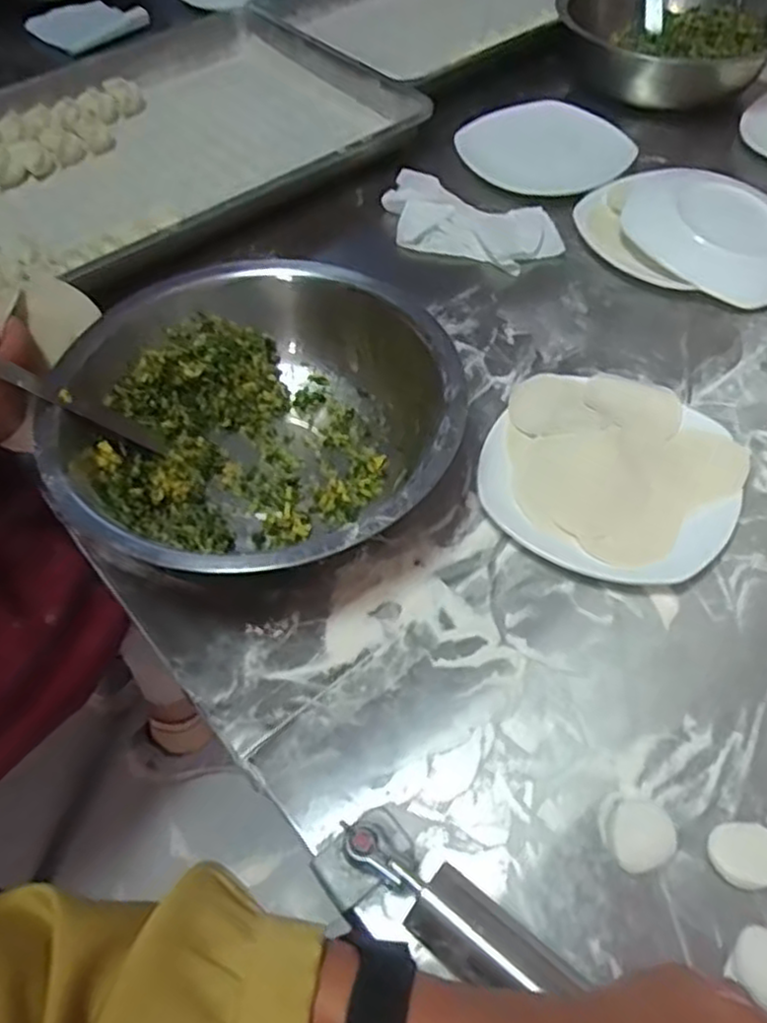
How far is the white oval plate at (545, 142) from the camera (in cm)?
81.4
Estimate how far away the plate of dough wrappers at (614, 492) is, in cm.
54.0
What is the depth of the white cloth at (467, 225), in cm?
74.1
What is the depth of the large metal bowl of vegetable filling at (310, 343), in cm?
51.5
